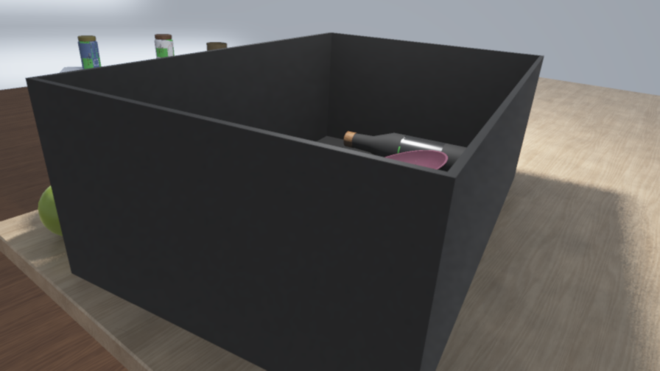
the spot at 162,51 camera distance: 1611 millimeters
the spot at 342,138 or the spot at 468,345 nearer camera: the spot at 468,345
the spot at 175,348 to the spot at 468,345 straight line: 278 millimeters
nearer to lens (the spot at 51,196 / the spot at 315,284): the spot at 315,284
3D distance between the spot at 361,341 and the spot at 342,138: 673 millimeters
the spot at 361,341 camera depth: 326 millimeters
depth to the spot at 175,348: 411 millimeters
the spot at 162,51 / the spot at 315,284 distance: 1521 millimeters
